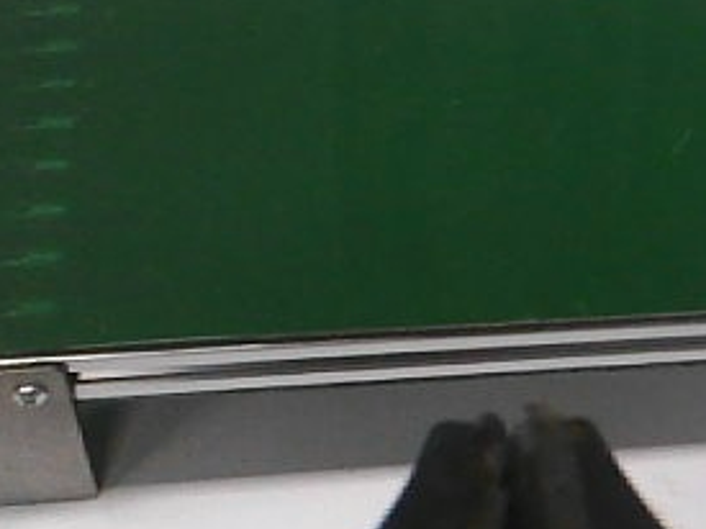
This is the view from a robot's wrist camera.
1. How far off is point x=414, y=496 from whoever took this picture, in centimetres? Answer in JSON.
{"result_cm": 10.4}
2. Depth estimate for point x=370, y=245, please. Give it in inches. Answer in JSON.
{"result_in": 13.1}
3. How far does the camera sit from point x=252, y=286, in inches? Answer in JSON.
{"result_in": 12.7}
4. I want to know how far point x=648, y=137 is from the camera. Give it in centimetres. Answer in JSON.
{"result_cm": 35.6}
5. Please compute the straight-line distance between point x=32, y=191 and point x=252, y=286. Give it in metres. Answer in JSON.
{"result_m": 0.065}
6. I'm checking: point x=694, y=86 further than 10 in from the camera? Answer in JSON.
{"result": true}
